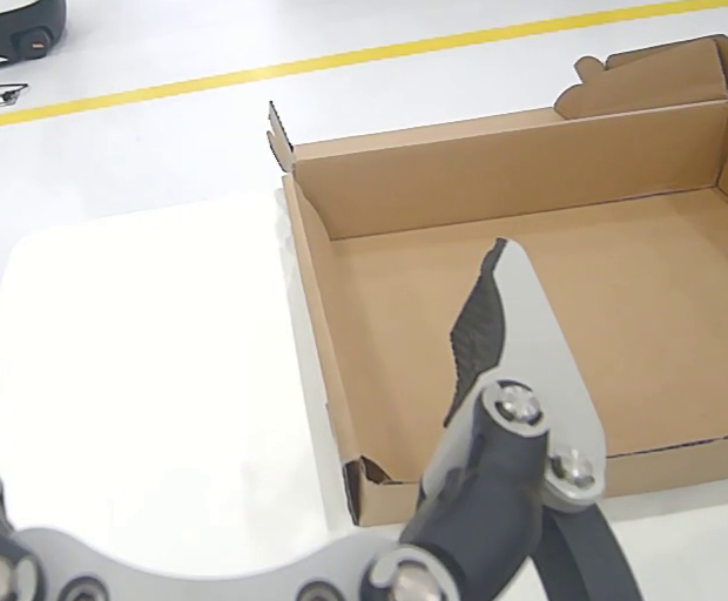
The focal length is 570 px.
the spot at <470, 27> camera distance ... 213.3 cm
measured distance the spot at <133, 497> to the spot at <248, 49> ... 208.8 cm
estimated 3D distance, the spot at <361, 359> to the spot at <470, 27> ... 210.3 cm
estimated depth of the spot at <563, 290> ... 40.7 cm
the spot at <373, 417> camera range ... 31.1 cm
the spot at <361, 359> distance from viewpoint ... 35.4 cm
